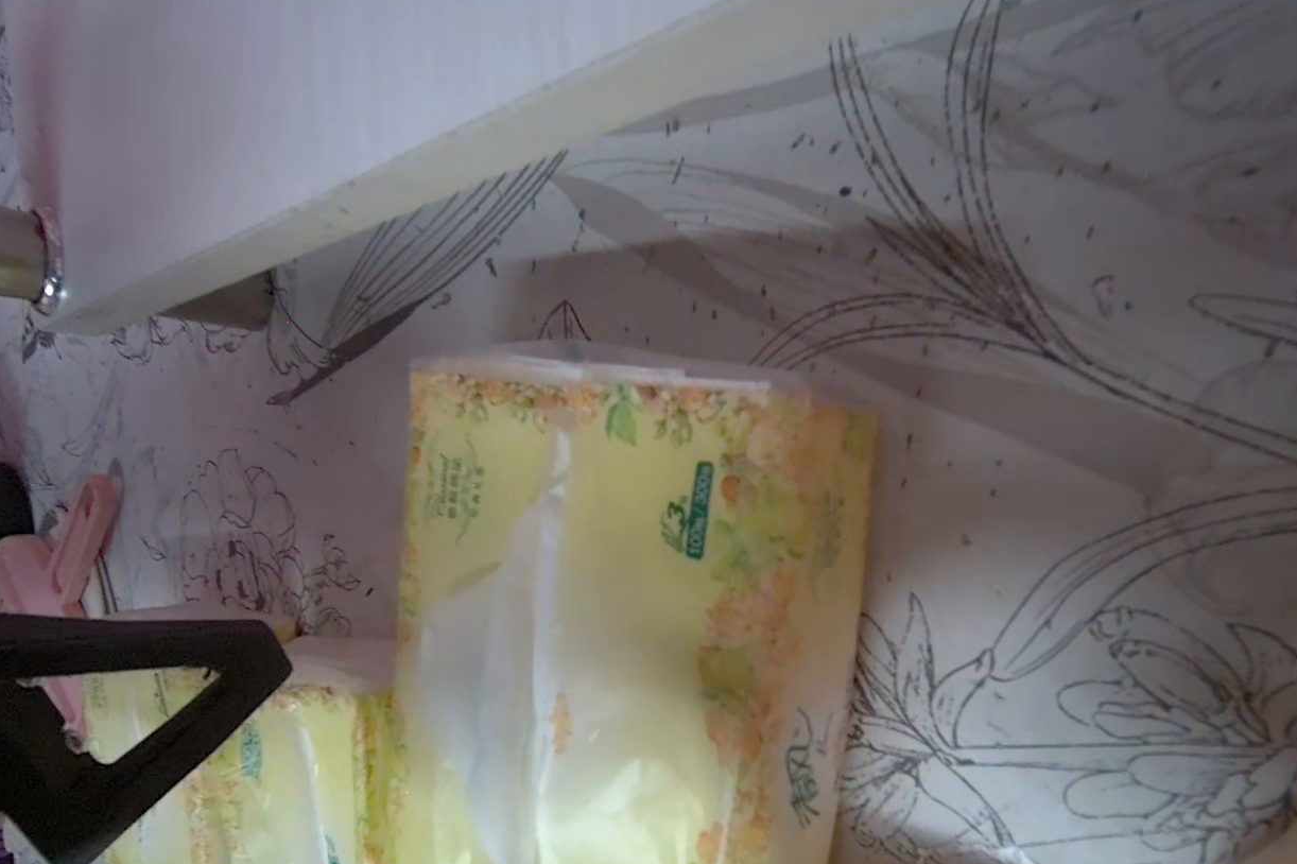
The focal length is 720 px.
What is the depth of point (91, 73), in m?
0.204
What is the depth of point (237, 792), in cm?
23.4
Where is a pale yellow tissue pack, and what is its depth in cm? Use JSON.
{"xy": [602, 810], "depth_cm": 13.1}
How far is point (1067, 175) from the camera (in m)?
0.124
